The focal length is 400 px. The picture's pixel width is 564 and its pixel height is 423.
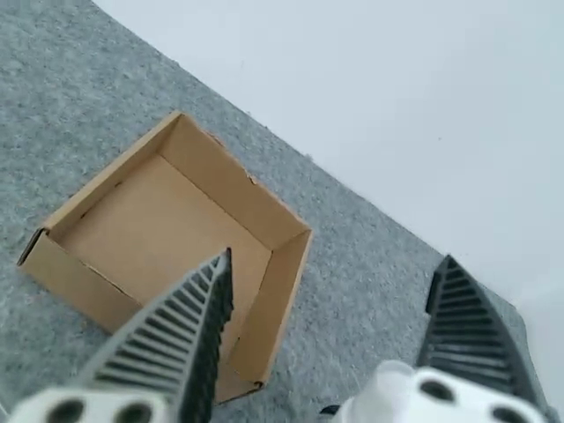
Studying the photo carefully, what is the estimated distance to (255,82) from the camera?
47.3 cm

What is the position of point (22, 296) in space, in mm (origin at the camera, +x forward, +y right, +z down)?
(239, -155, 49)

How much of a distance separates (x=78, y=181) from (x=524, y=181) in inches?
20.66

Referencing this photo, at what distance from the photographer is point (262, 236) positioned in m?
0.396

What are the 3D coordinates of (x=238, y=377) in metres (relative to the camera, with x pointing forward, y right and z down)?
(0.271, -0.029, 0.111)

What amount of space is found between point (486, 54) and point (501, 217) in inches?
10.19

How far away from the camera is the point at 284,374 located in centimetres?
33.0

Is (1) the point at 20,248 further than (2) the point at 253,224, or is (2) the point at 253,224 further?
(2) the point at 253,224

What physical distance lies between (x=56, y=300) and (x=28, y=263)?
29 mm

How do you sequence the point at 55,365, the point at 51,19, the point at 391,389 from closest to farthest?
the point at 391,389 < the point at 55,365 < the point at 51,19

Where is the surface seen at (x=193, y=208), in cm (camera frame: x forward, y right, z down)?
(36.2, -8.0, -0.5)

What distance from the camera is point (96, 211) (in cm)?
30.1

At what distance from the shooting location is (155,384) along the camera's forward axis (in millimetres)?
76

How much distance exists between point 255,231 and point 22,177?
0.198m

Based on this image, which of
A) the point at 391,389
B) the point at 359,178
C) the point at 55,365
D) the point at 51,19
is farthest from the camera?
the point at 359,178

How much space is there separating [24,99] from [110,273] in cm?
15.6

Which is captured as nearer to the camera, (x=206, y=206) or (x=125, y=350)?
(x=125, y=350)

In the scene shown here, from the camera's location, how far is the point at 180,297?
0.099m

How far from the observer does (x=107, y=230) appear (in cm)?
30.0

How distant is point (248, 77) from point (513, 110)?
308 millimetres

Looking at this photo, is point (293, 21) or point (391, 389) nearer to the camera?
point (391, 389)

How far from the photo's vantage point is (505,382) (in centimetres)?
8.2

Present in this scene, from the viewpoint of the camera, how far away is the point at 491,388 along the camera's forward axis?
0.270 ft
